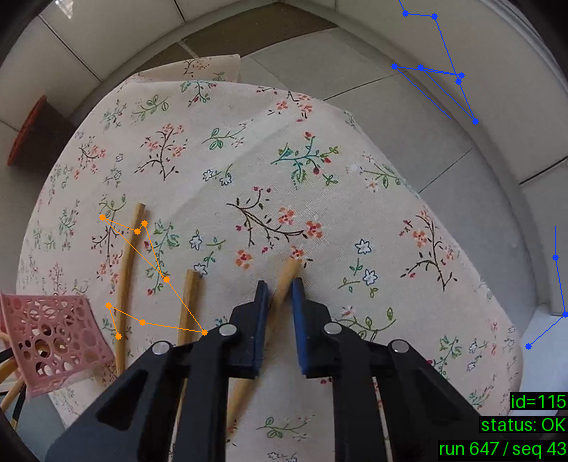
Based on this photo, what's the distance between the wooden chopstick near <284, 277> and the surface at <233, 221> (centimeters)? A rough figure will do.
5

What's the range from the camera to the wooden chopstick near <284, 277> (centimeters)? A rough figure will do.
12

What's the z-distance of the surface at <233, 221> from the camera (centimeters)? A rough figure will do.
14

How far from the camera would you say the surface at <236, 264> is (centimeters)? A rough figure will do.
13

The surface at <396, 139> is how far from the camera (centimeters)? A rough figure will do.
41

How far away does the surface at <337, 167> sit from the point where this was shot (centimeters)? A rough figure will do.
13

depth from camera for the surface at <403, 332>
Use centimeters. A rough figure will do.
11

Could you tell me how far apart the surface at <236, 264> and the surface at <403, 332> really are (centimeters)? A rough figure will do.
11

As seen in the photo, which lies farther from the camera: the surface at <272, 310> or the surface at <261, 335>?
surface at <272, 310>

